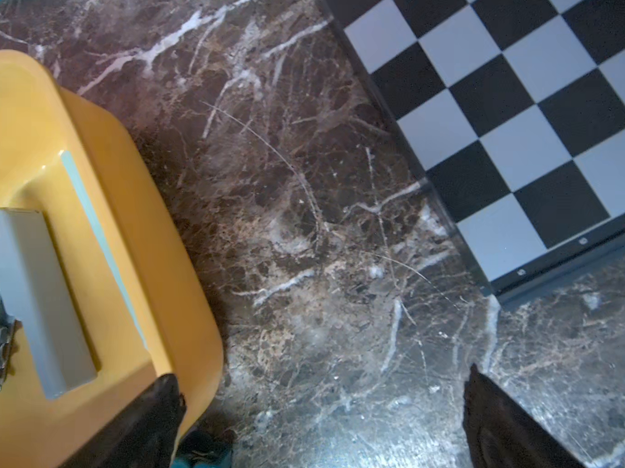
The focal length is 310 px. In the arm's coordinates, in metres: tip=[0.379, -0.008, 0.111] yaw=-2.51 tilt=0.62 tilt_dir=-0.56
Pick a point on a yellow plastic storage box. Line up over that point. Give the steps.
Yellow plastic storage box: pixel (11, 143)
Where the gripper would land: (361, 318)
Gap right in the image: about -0.249 m
Gap up in the image: about 0.110 m
Image right, in the arm's axes = (cos(yaw), sin(yaw)) = (cos(-2.51), sin(-2.51)) = (-0.807, -0.590)
Image up, in the arm's axes = (-sin(yaw), cos(yaw)) = (0.590, -0.807)
Move = gap right * image right + gap up * image up = -0.249 * (-0.807, -0.590) + 0.110 * (0.590, -0.807) = (0.266, 0.058) m
New position = tip + move = (0.379, -0.008) + (0.266, 0.058) = (0.645, 0.050) m
Distance to move = sqrt(0.266^2 + 0.058^2) = 0.272 m
Lined up before moving (within 0.02 m)? 0.272 >= 0.02, so no
